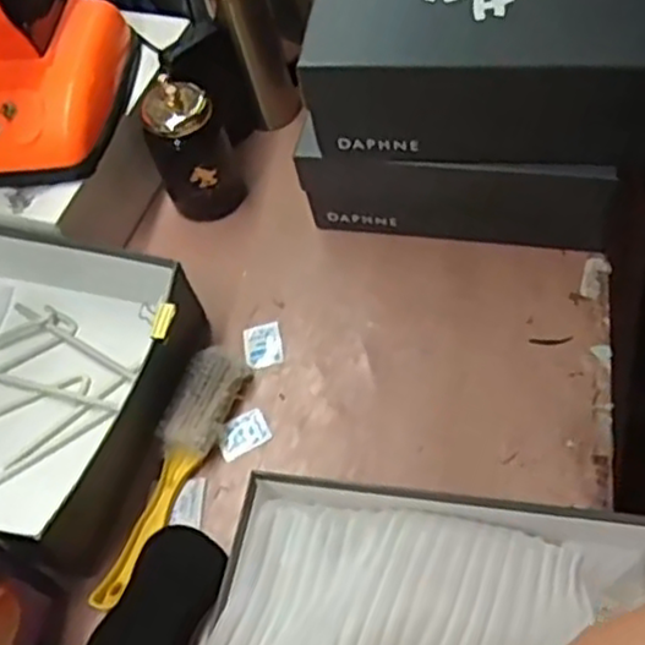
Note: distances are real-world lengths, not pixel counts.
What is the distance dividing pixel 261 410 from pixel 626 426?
72.8 centimetres

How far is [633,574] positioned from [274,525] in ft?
0.888

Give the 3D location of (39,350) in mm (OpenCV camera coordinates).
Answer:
(-270, 25, 832)

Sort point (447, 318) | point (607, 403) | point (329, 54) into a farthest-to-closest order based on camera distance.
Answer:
point (447, 318) > point (607, 403) > point (329, 54)

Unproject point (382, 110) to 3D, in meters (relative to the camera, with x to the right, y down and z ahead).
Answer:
(0.051, -0.180, 0.688)

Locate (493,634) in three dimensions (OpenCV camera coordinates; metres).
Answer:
(0.112, 0.201, 0.545)

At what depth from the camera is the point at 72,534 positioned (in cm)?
73.7

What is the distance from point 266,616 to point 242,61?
561mm

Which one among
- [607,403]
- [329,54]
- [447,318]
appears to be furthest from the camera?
[447,318]

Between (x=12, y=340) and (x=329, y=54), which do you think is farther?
(x=12, y=340)

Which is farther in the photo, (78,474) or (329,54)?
(78,474)

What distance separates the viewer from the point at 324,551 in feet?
1.902

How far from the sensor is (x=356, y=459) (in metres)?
0.731

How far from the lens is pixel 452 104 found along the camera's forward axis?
679 millimetres

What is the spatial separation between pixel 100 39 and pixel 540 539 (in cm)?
61.4

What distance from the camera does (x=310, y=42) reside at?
2.116ft

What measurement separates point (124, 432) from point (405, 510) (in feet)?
0.951

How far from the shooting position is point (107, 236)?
0.852m

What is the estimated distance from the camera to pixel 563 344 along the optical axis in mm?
750

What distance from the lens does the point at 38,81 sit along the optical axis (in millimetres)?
775

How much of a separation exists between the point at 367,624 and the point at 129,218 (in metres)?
0.490

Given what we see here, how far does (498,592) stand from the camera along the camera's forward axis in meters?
0.565

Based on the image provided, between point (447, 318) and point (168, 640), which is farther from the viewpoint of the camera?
point (447, 318)
